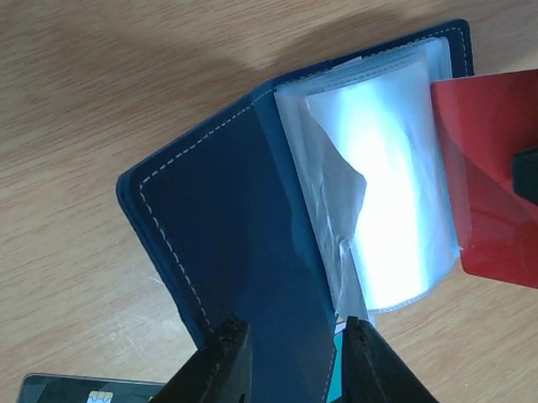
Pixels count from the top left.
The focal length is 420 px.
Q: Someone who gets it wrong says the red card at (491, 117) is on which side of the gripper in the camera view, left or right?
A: left
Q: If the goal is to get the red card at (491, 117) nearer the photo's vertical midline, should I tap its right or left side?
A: right
